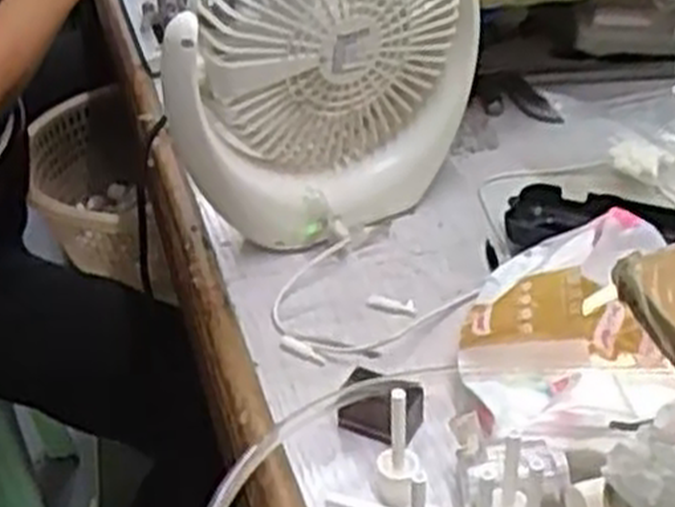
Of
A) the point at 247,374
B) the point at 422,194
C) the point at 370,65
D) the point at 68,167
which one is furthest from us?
the point at 68,167

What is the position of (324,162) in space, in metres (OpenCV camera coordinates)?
(-0.009, -0.058, 0.663)

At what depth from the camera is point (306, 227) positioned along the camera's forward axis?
2.147ft

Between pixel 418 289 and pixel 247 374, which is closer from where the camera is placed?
pixel 247 374

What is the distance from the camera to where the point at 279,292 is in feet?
2.059

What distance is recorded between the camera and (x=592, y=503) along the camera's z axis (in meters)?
0.476

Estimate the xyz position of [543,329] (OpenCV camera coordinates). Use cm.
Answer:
(10.5, 3.9, 53.2)

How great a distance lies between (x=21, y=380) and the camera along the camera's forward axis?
0.982 metres

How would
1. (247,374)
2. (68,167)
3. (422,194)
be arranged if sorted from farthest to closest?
1. (68,167)
2. (422,194)
3. (247,374)

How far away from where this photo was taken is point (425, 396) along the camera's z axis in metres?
0.537

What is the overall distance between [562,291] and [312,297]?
0.534ft

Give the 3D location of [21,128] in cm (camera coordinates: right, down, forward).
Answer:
(-30.8, -12.2, 100.1)

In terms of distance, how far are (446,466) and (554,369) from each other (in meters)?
0.076

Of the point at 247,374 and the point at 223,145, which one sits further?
the point at 223,145

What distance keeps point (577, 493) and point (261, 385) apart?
179 millimetres

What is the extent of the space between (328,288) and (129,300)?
1.299ft

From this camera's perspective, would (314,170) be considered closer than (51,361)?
Yes

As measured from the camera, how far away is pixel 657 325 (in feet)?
1.256

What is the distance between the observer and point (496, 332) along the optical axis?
53.9 centimetres

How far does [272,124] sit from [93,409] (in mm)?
468

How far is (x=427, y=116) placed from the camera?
670mm

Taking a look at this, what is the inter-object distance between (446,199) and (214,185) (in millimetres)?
164

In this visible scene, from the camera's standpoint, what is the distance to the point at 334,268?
65.4 cm
